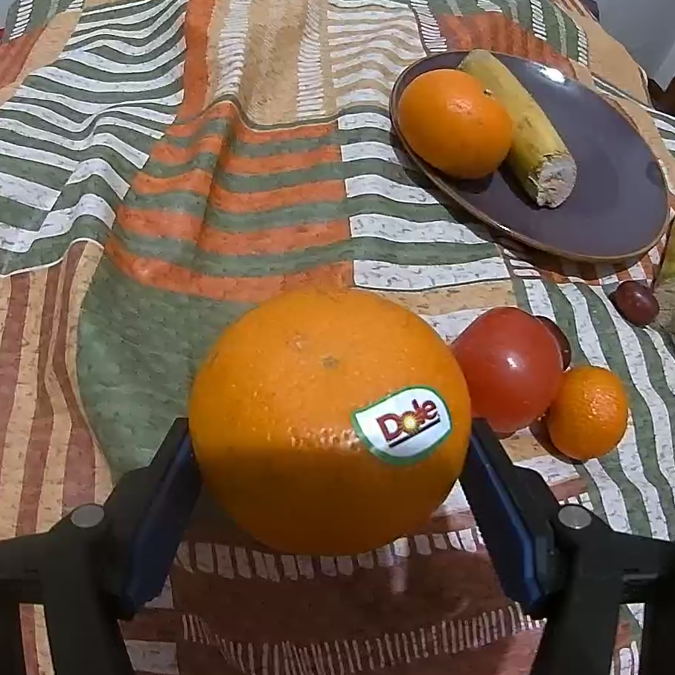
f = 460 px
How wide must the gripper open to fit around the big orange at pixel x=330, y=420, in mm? roughly 63 mm
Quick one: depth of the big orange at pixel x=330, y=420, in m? About 0.085 m from the camera.
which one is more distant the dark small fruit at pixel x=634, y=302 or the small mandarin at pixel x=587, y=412 The dark small fruit, I'd say.
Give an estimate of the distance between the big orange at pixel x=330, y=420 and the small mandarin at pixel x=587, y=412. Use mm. 112 mm or so.
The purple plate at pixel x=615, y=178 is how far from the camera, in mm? Approximately 254 mm.
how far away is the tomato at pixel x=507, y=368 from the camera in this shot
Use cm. Depth: 14.4 cm.
